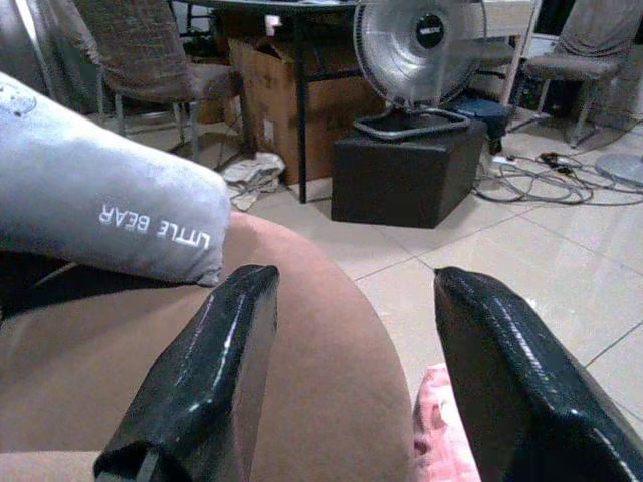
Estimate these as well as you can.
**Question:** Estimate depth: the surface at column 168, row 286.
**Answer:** Maybe 59.4 cm.

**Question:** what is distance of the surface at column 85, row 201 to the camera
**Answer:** 52.7 cm or so.

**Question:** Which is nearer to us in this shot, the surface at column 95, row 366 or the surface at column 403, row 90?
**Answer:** The surface at column 95, row 366 is closer.

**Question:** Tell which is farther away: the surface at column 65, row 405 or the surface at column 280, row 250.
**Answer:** The surface at column 280, row 250, I'd say.

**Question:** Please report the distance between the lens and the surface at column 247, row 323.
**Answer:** Maybe 7.3 cm.

